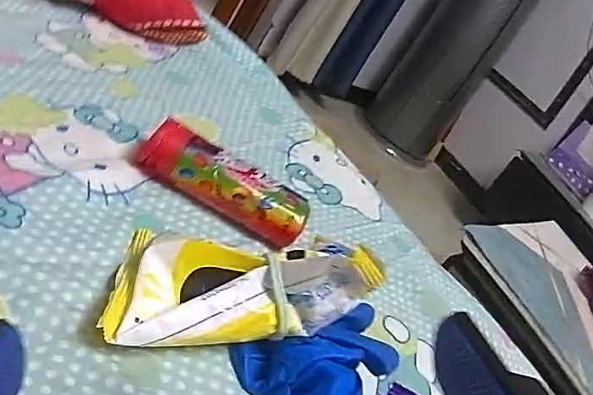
Input: Would tapping the yellow-and-white pouch from the right move it closer to the middle of the image?
Output: no
Input: If the photo were rotated 360 degrees, which side would the yellow-and-white pouch end up on, left or right?
Output: left
Input: A scanner reads this picture one horizontal line at a time, beginning with the bottom line. Which of the yellow-and-white pouch or the red cylindrical tube does it reach first?
Output: the yellow-and-white pouch
